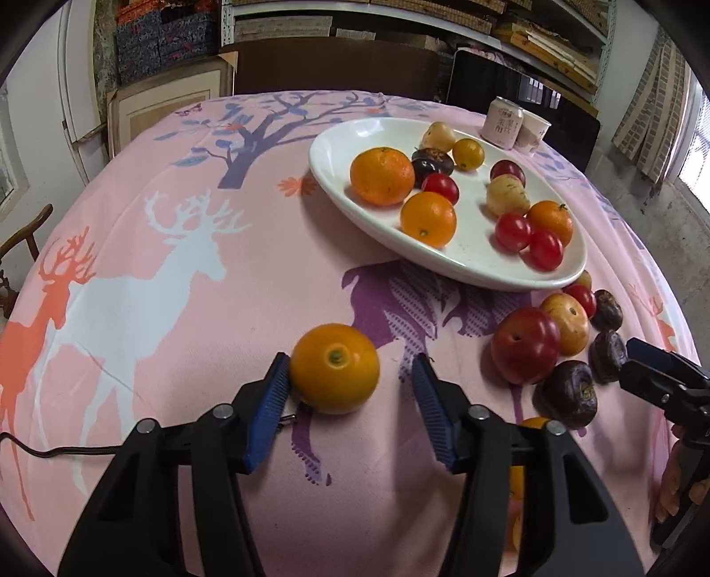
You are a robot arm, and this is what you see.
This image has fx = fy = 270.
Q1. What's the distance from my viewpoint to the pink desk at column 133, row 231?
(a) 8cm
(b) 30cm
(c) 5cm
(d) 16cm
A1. (d)

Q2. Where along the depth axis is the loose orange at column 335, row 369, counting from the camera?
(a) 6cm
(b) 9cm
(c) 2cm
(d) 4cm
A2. (b)

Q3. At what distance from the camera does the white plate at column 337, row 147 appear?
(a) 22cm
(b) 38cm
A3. (a)

